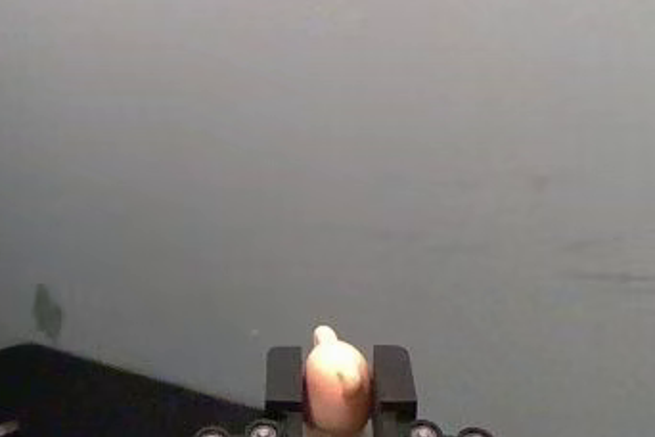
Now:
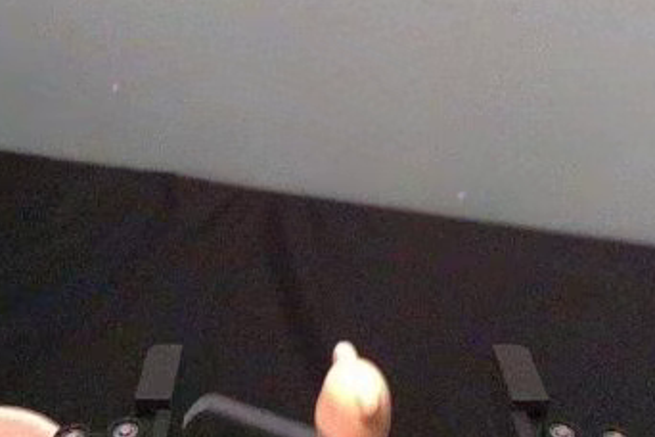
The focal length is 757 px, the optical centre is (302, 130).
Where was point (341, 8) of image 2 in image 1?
[488, 291]
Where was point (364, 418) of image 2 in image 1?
moved
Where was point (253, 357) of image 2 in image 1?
out of view
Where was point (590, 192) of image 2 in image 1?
out of view
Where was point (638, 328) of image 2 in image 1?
out of view
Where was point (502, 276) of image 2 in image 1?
out of view
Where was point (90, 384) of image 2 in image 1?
out of view
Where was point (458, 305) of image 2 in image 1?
out of view
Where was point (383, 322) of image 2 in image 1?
out of view
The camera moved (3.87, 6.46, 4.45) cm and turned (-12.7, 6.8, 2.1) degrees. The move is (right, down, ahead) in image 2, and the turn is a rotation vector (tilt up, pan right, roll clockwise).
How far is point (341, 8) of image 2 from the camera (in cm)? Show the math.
In image 1: (488, 291)
Lens distortion: small
With the camera's turn undone = (488, 291) rotated by (12.7, -6.8, -2.1) degrees = (394, 114)
Parallax in y = 114 - 8 = 106 px
Pixels from centre = 114 - 130 = -16 px
Depth = (focal length * move down - pixels from centre * move ahead) / parallax = (757 * 6.46 - (-16) * 4.45) / 106 = (4890.22 - (-71.2)) / 106 = 4961.42 / 106 = 46.8 cm
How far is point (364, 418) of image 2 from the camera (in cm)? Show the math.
In image 1: it moved, so can't triangulate
Estimated depth ≈ 16.8 cm
